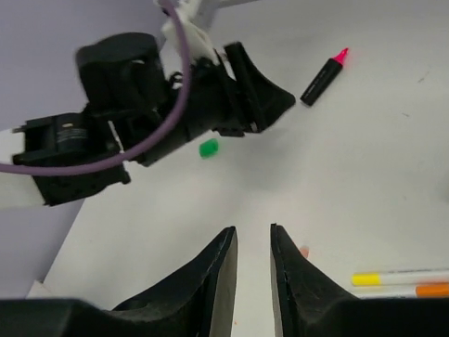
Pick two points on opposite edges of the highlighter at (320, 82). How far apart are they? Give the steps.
Real size ≈ 10.2 cm
Endpoints: (304, 104), (347, 48)
Apparent size = √((347 - 304)² + (104 - 48)²) = 71 px
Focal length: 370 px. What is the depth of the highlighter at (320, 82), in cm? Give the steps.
Depth = focal length · real size / apparent size = 370 · 10.2 / 71 = 53.2 cm
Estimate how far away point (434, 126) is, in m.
0.414
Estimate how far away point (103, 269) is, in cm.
65.8
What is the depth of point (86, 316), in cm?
3.3
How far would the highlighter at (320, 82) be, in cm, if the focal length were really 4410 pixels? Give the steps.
Depth = focal length · real size / apparent size = 4410 · 10.2 / 71 = 633.5 cm
